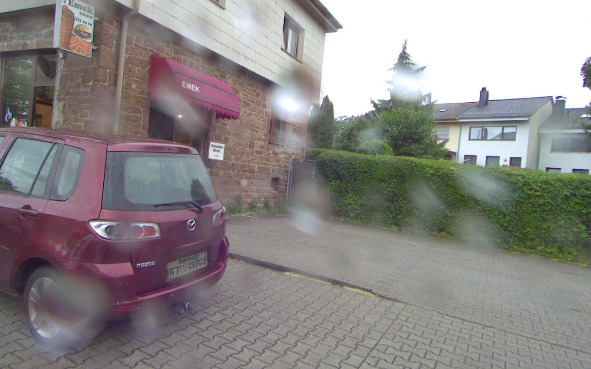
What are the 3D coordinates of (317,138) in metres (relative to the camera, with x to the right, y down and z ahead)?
(2.02, -4.22, 40.14)

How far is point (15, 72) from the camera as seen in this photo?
9.46 m

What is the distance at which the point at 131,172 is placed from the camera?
9.76 ft

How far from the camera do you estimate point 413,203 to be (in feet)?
40.4

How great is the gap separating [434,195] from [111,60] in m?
8.99

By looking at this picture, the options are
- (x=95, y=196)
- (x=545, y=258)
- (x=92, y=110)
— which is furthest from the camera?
(x=545, y=258)

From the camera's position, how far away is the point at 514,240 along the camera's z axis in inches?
443

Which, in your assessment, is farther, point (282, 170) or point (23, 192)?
point (282, 170)

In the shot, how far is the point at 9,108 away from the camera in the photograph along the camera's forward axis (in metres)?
8.75

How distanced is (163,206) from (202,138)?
295 inches

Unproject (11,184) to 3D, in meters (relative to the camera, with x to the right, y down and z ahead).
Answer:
(-2.38, 0.00, 3.35)

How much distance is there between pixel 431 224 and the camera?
39.7 ft

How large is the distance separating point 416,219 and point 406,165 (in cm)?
155

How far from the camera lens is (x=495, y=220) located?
11449mm

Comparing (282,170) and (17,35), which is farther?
(282,170)

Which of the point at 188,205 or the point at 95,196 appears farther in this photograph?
the point at 188,205

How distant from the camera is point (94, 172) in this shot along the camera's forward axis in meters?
2.84

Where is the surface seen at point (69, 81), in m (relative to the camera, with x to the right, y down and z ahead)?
(-4.21, -1.84, 7.50)

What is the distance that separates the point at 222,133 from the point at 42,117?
5.23m

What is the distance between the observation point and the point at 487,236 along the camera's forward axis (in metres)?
11.5

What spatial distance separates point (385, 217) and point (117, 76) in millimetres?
8352

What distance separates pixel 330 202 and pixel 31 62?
28.8ft

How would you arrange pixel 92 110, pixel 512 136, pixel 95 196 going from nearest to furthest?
pixel 95 196
pixel 92 110
pixel 512 136
